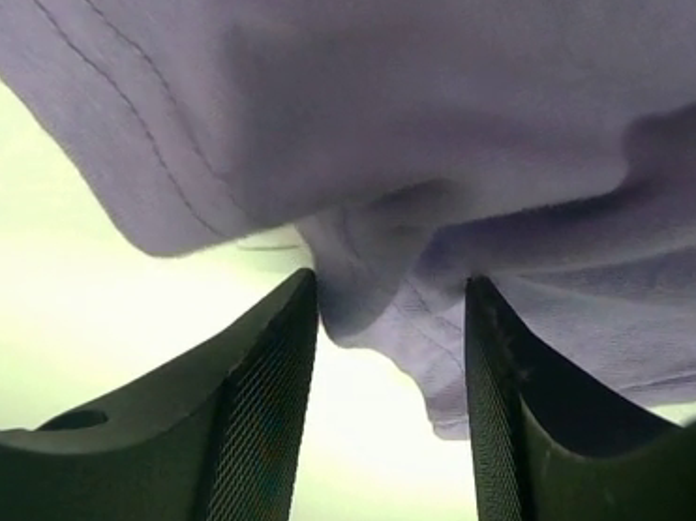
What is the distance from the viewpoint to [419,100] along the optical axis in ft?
0.354

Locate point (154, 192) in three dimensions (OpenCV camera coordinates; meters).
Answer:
(-0.032, -0.012, 0.127)

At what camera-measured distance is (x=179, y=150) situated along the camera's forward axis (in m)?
0.121

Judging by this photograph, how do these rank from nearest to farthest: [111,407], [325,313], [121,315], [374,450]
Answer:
1. [111,407]
2. [325,313]
3. [121,315]
4. [374,450]

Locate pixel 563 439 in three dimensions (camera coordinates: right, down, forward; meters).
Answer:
(0.020, 0.016, 0.068)

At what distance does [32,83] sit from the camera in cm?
11.8

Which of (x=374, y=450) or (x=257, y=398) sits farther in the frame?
(x=374, y=450)

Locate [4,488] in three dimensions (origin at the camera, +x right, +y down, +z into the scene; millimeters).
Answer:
(-20, 13, 45)

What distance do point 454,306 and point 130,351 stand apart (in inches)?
3.91

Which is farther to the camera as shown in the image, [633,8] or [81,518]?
[633,8]

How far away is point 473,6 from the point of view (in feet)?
0.306

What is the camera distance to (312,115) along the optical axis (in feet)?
0.368

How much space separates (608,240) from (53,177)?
0.104 m

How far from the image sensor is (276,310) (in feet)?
0.393

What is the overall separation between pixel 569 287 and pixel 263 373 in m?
0.064

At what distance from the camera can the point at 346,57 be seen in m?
0.104

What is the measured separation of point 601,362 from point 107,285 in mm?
114

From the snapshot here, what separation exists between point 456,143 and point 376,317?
0.055 meters

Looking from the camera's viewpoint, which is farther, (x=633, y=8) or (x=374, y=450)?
(x=374, y=450)

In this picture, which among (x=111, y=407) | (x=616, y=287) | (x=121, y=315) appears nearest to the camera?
(x=111, y=407)

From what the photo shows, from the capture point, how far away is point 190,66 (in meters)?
0.109

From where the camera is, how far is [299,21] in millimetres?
100
